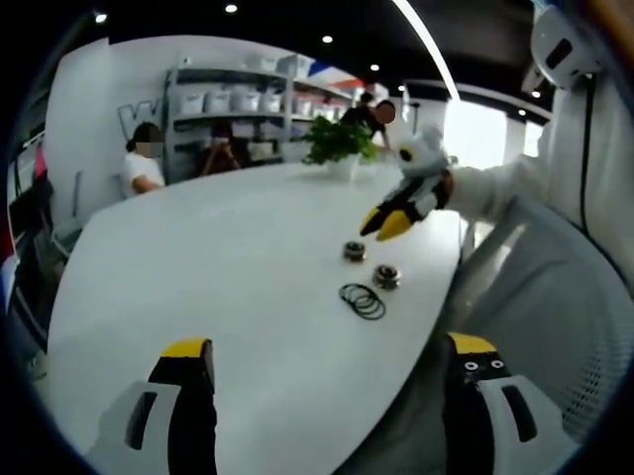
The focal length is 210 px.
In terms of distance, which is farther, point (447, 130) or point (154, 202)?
point (447, 130)

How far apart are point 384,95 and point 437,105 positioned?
131.6 centimetres

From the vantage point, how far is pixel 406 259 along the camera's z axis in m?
0.367

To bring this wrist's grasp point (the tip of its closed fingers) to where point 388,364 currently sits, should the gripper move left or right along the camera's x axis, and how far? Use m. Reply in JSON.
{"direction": "right", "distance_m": 0.063}

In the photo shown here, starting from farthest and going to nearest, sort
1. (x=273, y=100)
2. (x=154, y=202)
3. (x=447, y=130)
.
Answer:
(x=447, y=130), (x=273, y=100), (x=154, y=202)

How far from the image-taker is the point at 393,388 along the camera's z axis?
15.8cm

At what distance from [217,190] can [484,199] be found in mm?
831

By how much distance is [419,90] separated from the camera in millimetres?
3834

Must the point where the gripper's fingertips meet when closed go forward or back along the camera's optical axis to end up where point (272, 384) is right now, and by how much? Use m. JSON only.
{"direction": "forward", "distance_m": 0.043}

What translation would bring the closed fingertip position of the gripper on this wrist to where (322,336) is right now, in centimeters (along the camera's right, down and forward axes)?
(-0.5, 4.4, 9.9)

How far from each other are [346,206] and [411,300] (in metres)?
0.391

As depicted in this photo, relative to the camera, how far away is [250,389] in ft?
0.493

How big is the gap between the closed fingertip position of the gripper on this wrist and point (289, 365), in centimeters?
9.6

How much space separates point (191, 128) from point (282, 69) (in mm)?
1319

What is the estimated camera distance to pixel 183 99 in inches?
50.27

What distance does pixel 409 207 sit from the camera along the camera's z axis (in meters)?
0.258

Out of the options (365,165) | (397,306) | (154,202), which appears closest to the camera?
(397,306)

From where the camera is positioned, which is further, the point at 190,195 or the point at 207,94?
the point at 207,94

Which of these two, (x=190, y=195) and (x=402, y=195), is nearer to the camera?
(x=402, y=195)

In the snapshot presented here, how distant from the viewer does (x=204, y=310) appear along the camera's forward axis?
0.228m

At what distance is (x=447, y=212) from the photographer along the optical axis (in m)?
0.658

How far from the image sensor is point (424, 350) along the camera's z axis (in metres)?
0.208

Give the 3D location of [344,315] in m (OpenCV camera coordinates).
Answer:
(0.025, 0.088, 0.245)

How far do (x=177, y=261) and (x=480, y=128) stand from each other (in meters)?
5.450

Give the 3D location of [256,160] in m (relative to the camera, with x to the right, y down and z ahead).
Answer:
(-0.839, -1.018, 2.377)

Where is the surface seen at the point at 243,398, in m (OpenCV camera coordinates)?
(-0.072, 0.139, 0.140)

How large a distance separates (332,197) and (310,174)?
0.424 metres
